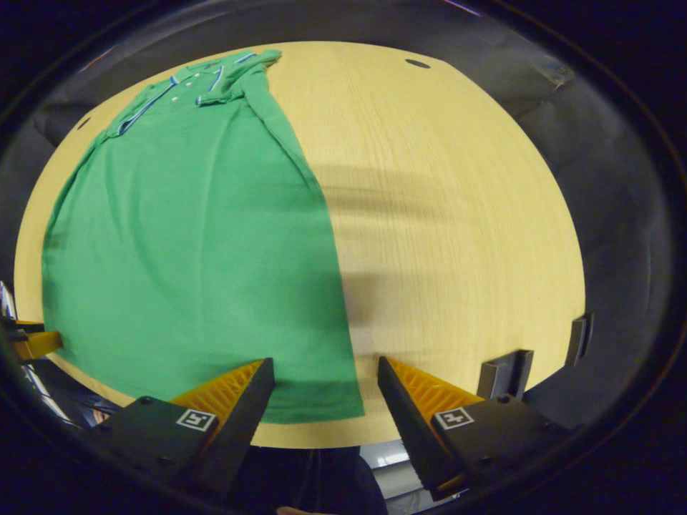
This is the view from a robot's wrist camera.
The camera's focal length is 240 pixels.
Query: Which is more close to camera, the spot at pixel <329, 101> or the spot at pixel <416, 274>? Reply in plain English.
Result: That's the spot at pixel <416, 274>.
Query: Depth to the spot at pixel <168, 269>, please. Reply in plain English.
Result: Roughly 0.127 m from the viewpoint.
Query: Do you think the spot at pixel <341, 199> or the spot at pixel <494, 194> is closer to the camera? Reply in plain English.
Result: The spot at pixel <341, 199> is the nearer one.
Query: Depth to the spot at pixel <313, 268>, please. Reply in plain English.
Result: Estimated at 0.143 m.
